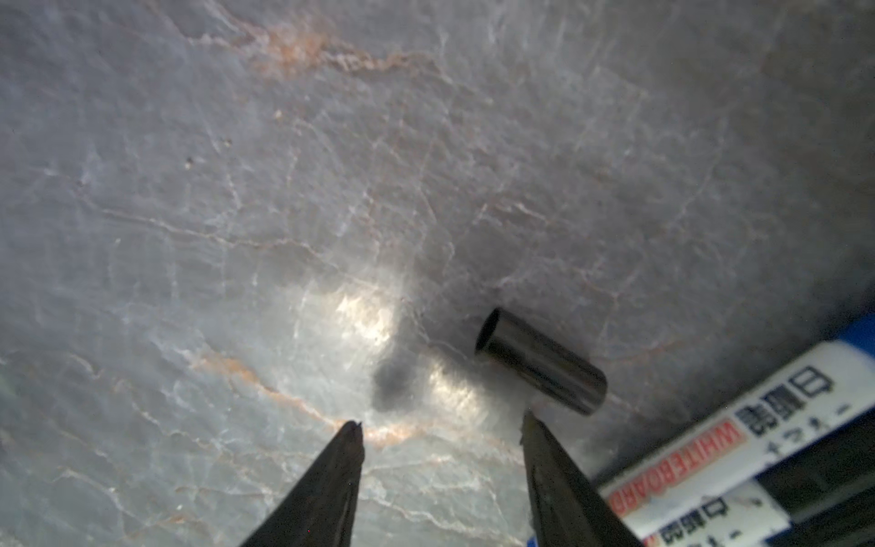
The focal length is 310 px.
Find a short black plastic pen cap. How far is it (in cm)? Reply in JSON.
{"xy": [541, 363], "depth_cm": 8.4}
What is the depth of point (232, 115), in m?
0.09
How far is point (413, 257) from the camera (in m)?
0.09
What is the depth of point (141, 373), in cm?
11.7
